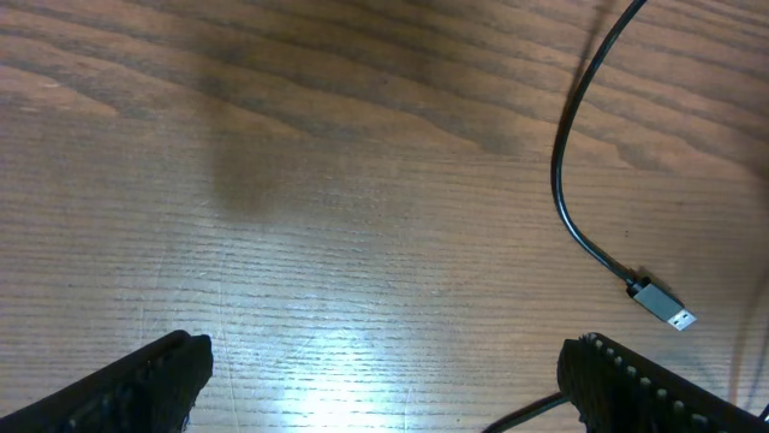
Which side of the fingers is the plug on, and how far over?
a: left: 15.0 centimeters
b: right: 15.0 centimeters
b
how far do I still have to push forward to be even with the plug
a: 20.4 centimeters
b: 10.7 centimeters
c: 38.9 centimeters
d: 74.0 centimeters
b
